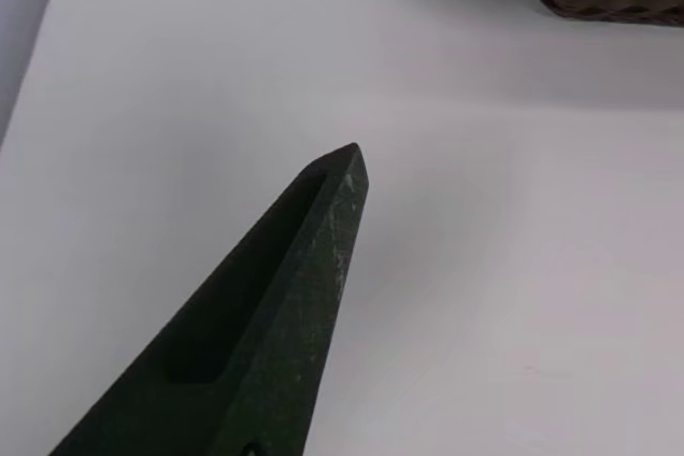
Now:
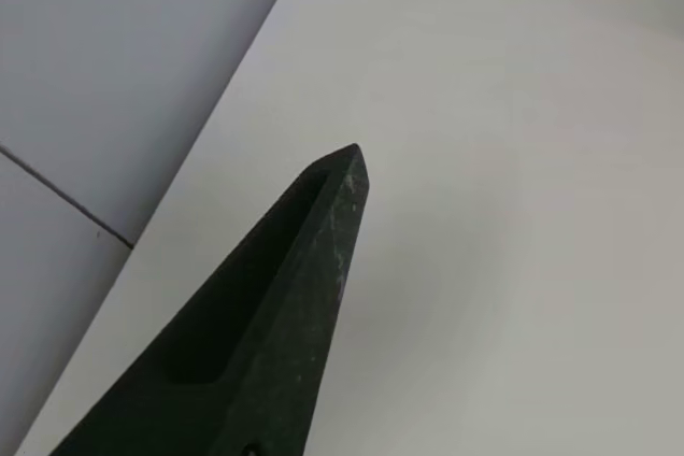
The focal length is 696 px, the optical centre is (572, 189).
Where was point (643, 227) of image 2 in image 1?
[462, 354]
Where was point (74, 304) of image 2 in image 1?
out of view
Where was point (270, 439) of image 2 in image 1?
on the gripper
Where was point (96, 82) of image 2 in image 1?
out of view
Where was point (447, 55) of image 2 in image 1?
[212, 184]
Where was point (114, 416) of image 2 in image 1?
on the gripper
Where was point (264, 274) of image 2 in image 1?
on the gripper
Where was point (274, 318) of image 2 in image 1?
on the gripper
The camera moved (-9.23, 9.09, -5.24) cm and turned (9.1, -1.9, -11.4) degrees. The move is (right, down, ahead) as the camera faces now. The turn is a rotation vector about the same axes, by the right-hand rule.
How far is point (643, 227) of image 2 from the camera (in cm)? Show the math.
Match in image 1: (462, 354)
Lens distortion: small
With the camera's turn undone = (462, 354) rotated by (-9.1, 1.9, 11.4) degrees = (438, 450)
Disparity in y = 450 − 227 = 223 px
Pixels from centre = 450 − 189 = 261 px
Depth = (focal length × move down − pixels from centre × move ahead) ÷ disparity = (696 × 9.09 − 261 × (-5.24)) ÷ 223 = (6326.64 − (-1367.64)) ÷ 223 = 7694.28 ÷ 223 = 34.5 cm
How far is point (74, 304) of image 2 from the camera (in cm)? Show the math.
Match in image 1: out of view, so can't triangulate
Estimated depth ≈ 30.6 cm
